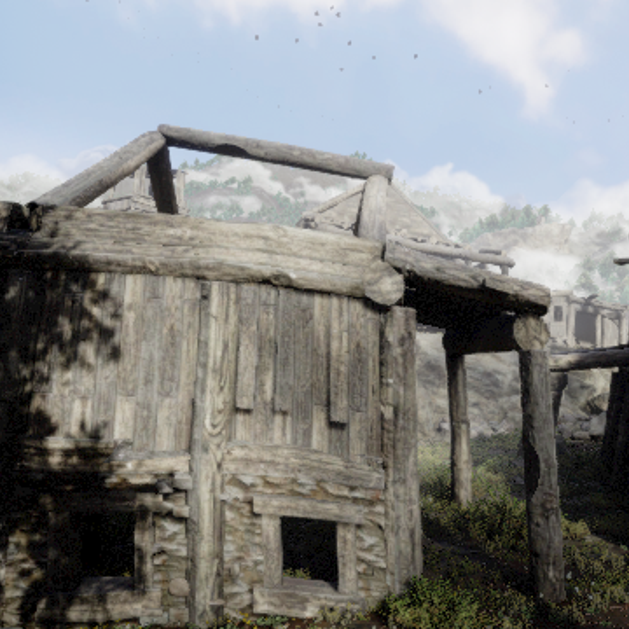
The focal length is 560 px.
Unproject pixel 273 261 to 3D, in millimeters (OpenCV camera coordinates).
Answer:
(-497, -689, 7612)

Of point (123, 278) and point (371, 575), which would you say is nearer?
point (371, 575)

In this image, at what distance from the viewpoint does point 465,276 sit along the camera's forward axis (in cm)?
749

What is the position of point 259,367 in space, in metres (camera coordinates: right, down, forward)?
(-0.68, 0.71, 7.48)

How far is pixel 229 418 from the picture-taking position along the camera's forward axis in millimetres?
7388

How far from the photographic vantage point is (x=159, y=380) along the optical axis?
747 cm

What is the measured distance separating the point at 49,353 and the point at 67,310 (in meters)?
0.57

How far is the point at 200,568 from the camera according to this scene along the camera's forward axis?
697 cm

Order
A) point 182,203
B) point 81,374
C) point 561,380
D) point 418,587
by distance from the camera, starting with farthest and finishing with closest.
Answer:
point 182,203
point 561,380
point 81,374
point 418,587

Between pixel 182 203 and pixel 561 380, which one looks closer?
pixel 561 380

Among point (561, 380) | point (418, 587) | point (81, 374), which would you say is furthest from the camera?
point (561, 380)

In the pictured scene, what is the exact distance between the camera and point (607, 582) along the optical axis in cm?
737

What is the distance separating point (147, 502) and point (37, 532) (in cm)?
128

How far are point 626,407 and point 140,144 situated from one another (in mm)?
12274

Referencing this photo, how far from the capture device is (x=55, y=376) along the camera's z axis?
745 centimetres

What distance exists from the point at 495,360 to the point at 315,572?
2048 centimetres

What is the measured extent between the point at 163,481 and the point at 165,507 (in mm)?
316

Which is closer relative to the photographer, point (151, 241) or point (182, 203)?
point (151, 241)

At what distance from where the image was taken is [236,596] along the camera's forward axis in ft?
23.0

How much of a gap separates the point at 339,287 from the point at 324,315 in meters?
0.43

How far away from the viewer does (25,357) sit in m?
7.47

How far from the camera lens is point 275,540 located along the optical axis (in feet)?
23.3

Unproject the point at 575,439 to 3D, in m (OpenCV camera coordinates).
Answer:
(10.61, 5.09, 21.16)
